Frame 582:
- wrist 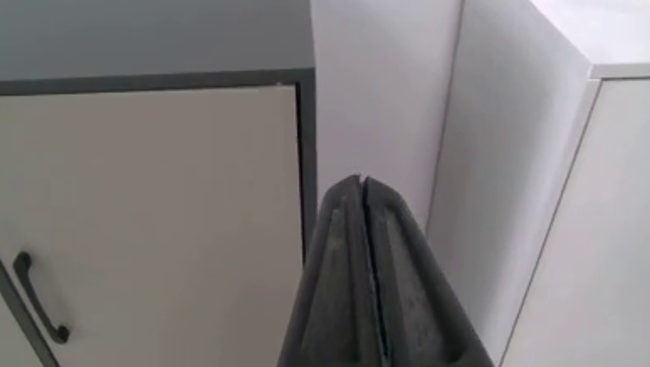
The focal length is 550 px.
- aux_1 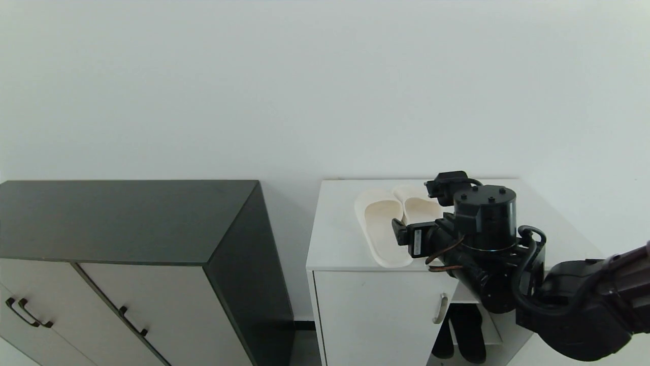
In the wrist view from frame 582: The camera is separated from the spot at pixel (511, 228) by 490 millimetres.
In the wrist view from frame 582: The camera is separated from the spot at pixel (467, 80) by 599 millimetres.
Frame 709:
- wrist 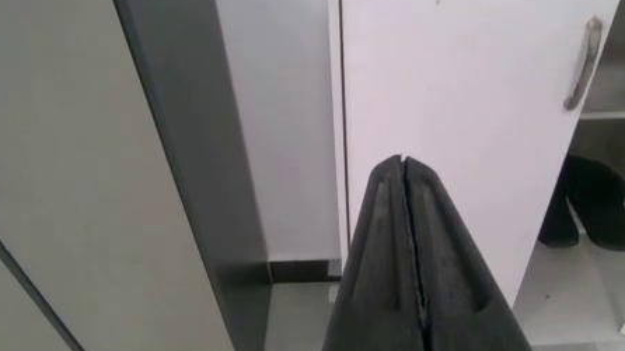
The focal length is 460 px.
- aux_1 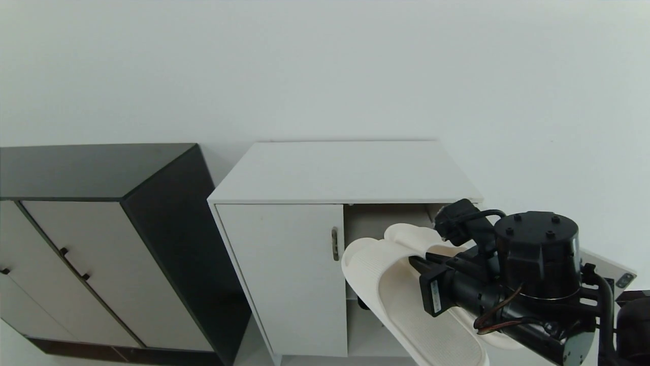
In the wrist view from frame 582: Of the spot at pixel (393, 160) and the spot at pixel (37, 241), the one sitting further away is the spot at pixel (393, 160).
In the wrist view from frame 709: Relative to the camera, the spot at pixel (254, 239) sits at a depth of 894 millimetres.
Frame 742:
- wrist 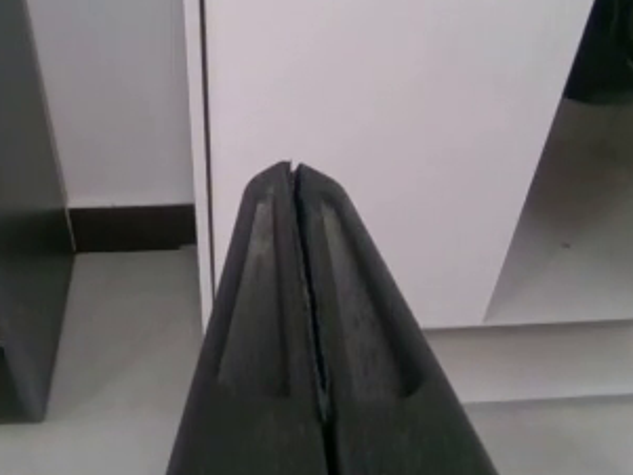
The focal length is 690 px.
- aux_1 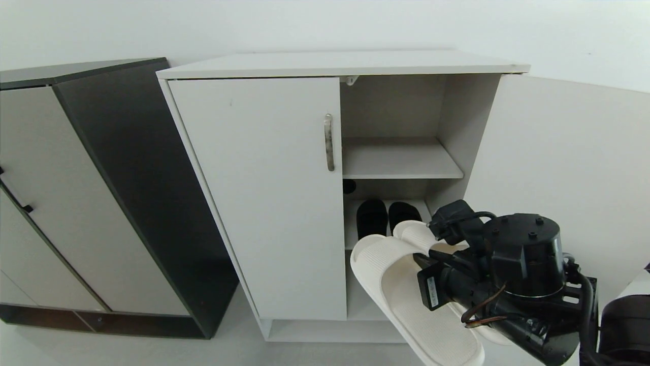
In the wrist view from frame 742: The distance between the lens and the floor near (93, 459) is 693 millimetres.
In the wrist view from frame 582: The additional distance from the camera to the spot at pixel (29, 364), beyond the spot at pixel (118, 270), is 71 millimetres.
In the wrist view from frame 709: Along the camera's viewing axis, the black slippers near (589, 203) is 703 millimetres out.
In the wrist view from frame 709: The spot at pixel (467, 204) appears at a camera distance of 546 millimetres.
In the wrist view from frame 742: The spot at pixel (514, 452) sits 750 millimetres from the camera.
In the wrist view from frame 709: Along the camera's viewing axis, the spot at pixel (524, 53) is 425 millimetres out.
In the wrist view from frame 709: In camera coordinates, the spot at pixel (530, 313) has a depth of 811 millimetres.
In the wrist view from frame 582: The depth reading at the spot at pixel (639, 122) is 373 millimetres.
